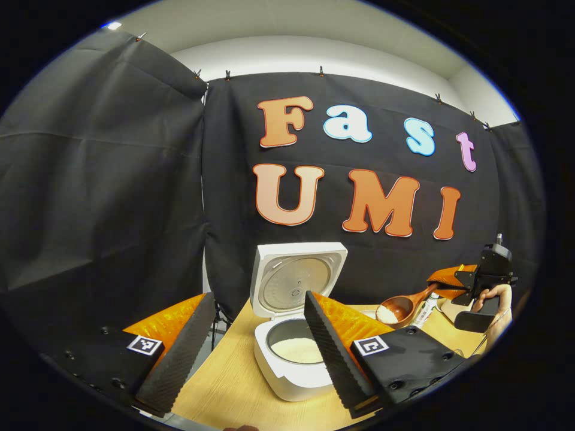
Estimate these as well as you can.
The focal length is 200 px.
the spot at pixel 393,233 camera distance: 76.9 centimetres
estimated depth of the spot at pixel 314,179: 80.5 centimetres
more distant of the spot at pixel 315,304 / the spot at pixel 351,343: The spot at pixel 315,304
